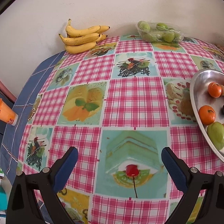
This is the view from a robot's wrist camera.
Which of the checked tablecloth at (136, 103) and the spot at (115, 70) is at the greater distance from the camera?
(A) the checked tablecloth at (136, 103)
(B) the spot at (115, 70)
B
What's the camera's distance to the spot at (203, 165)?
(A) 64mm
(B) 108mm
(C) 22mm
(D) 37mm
B
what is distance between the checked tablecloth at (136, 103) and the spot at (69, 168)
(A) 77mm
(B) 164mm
B
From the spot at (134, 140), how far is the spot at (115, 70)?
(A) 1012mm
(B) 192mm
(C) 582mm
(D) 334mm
B
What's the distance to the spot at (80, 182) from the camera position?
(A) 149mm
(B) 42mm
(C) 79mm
A
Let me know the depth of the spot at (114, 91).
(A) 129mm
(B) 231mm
B
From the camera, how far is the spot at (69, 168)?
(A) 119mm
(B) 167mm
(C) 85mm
C
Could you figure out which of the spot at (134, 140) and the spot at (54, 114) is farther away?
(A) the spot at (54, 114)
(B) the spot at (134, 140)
A
